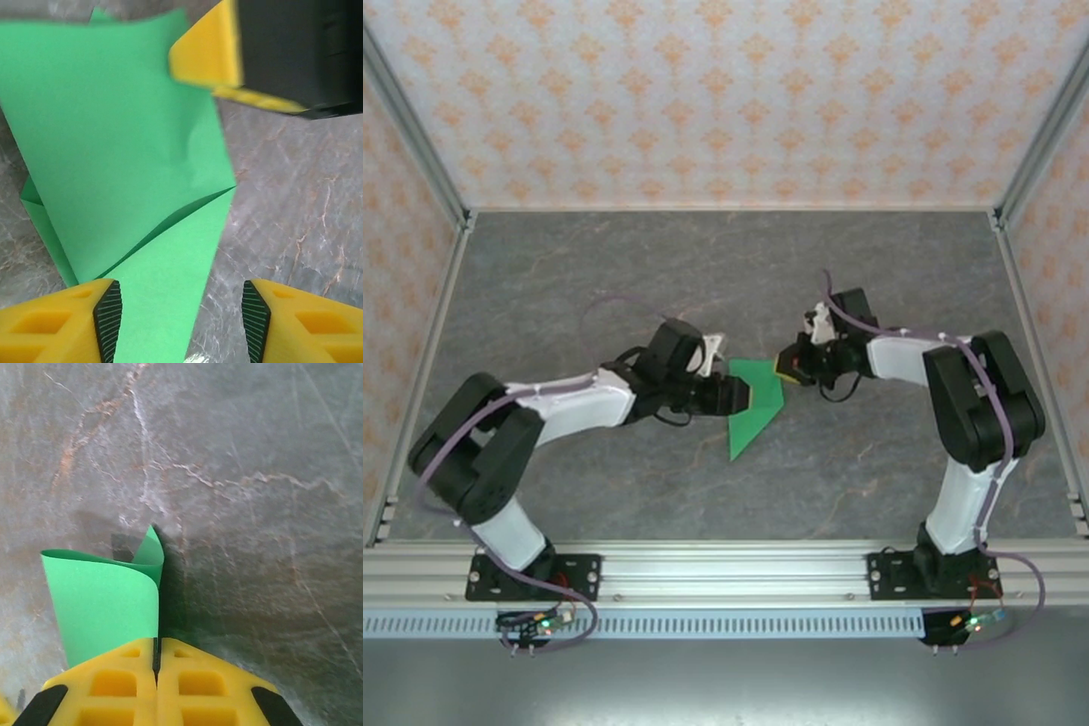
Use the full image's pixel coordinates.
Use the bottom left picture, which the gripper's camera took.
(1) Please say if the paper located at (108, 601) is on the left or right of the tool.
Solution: left
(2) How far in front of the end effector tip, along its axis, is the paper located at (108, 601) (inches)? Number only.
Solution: 1.2
